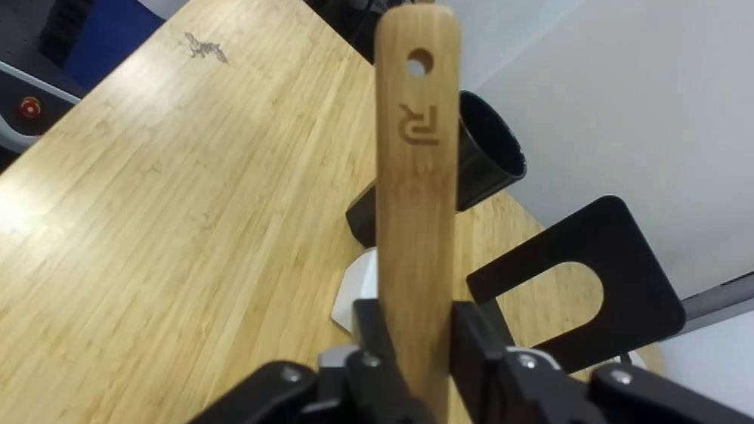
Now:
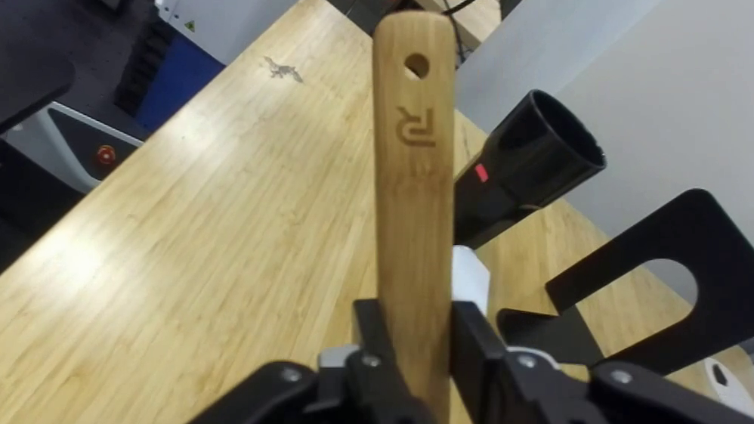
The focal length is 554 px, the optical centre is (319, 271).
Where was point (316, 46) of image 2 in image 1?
[245, 19]
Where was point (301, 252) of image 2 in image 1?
[211, 260]
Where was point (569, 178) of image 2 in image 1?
[488, 186]
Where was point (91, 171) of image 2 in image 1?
[14, 126]
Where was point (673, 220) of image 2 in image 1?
[589, 223]
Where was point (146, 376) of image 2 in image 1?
[24, 414]
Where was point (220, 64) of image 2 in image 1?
[155, 18]
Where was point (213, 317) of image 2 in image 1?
[106, 341]
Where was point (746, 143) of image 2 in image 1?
[673, 133]
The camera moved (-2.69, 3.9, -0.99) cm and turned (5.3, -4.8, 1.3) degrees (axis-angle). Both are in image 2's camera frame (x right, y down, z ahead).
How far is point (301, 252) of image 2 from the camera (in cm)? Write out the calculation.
In image 1: (211, 260)
Lens distortion: small
Corrected for the turn = (211, 260) rotated by (-5.3, 4.8, -1.3) degrees = (259, 313)
Parallax in y = 313 − 252 = 61 px
Pixels from centre = 313 − 271 = 42 px
Depth = (focal length × move down − pixels from centre × move ahead) / parallax = (554 × 3.9 − 42 × (-0.99)) / 61 = (2160.6 − (-41.58)) / 61 = 2202.18 / 61 = 36.1 cm
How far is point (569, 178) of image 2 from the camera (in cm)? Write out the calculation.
In image 1: (488, 186)
Lens distortion: small
Corrected for the turn = (488, 186) rotated by (-5.3, 4.8, -1.3) degrees = (537, 232)
Parallax in y = 232 − 178 = 54 px
Pixels from centre = 232 − 271 = -39 px
Depth = (focal length × move down − pixels from centre × move ahead) / parallax = (554 × 3.9 − (-39) × (-0.99)) / 54 = (2160.6 − 38.61) / 54 = 2121.99 / 54 = 39.3 cm
